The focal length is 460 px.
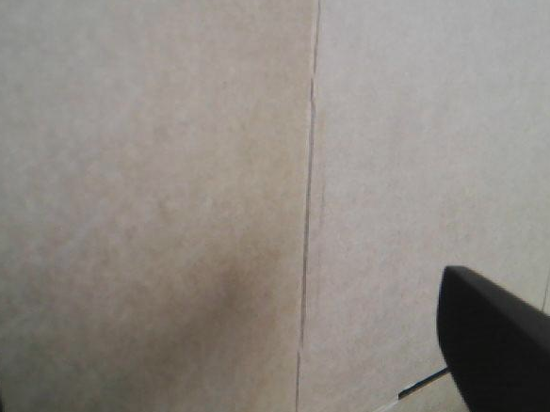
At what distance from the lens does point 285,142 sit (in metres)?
0.165

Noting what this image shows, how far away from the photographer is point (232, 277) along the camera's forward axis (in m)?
0.170

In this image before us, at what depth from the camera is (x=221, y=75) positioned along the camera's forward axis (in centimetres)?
14.4

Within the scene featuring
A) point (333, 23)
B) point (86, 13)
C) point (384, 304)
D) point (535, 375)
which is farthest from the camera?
point (384, 304)

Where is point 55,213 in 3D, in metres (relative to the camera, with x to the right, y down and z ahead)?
(-0.061, 0.002, 0.129)

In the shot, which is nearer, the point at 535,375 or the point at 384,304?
the point at 535,375

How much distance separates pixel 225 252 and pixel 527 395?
102 mm

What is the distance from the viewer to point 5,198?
4.73 inches

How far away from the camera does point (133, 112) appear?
132 millimetres

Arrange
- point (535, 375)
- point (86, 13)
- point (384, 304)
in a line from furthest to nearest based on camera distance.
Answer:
point (384, 304)
point (86, 13)
point (535, 375)

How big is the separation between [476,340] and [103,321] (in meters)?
0.106

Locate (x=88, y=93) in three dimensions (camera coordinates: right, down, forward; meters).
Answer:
(-0.050, -0.031, 0.124)

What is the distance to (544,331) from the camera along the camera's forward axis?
87 millimetres

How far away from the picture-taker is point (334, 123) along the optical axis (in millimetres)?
175

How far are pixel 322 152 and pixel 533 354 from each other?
0.348 feet

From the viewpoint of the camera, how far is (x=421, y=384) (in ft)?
0.861

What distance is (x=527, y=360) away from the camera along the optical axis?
3.38 inches

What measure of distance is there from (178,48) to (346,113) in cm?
7.1

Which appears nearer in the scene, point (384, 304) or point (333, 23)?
point (333, 23)

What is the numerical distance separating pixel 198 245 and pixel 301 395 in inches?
3.73

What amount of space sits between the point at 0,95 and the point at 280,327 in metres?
0.130

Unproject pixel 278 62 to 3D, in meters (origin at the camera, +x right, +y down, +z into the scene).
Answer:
(0.001, -0.048, 0.154)

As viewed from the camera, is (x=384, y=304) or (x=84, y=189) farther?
(x=384, y=304)
